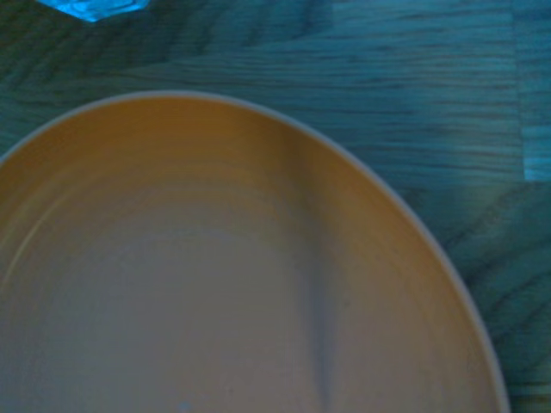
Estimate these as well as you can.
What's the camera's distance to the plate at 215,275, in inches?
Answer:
6.5 inches
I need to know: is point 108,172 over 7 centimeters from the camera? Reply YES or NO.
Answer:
YES
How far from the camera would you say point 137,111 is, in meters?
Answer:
0.158 meters
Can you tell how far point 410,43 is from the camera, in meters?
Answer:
0.153 meters
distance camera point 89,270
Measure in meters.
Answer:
0.179 meters
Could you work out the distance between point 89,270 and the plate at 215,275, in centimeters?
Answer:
4.7 centimeters
